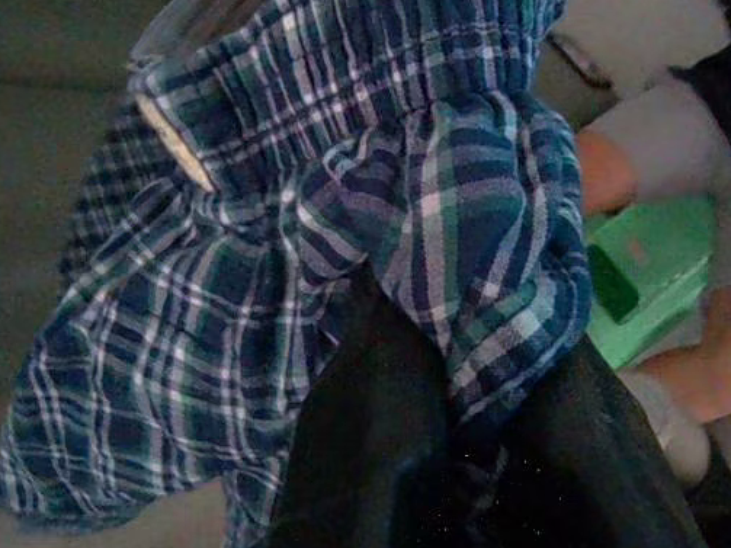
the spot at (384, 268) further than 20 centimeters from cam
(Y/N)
N
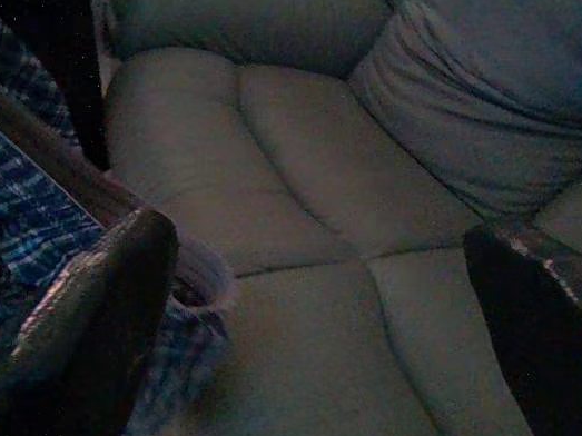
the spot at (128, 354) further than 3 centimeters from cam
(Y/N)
Y
